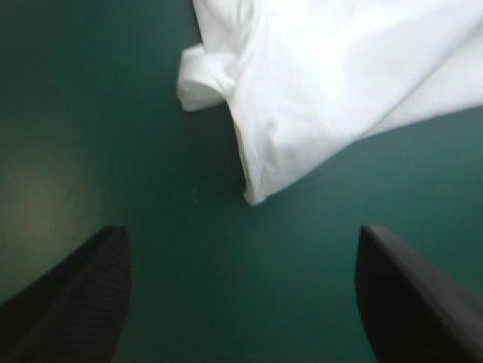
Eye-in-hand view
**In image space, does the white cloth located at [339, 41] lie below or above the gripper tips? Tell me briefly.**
In the photo, the white cloth located at [339, 41] is above the gripper tips.

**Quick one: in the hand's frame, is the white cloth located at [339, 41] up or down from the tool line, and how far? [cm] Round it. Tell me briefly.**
Roughly 3 centimeters up.

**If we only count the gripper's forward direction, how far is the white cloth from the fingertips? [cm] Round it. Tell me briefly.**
14 centimeters forward.

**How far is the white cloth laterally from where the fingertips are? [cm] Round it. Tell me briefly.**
Around 5 centimeters to the right.

